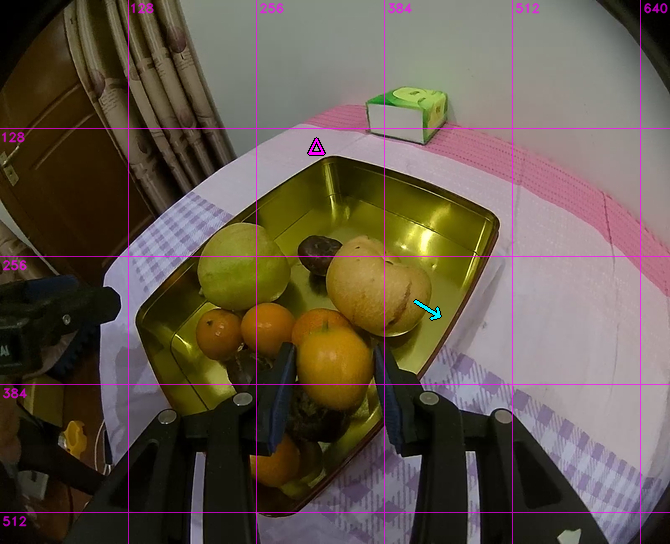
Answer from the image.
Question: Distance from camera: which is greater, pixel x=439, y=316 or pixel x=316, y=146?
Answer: Pixel x=316, y=146.

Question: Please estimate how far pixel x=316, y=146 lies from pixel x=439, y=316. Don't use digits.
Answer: Three hundred sixteen millimetres.

